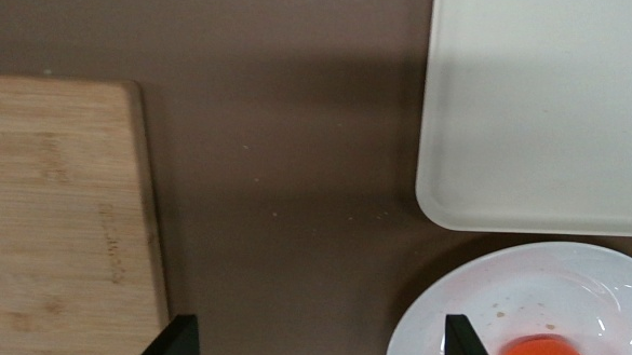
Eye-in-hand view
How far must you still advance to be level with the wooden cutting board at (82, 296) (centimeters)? 15.1 centimeters.
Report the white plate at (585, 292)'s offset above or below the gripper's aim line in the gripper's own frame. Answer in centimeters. 5.1 centimeters down.
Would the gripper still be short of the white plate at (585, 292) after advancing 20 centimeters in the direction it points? Nope.
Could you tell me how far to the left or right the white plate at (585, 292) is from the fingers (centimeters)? 19.3 centimeters right.
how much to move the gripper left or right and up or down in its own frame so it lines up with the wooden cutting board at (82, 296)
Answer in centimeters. 19.5 centimeters left and 5.2 centimeters down.
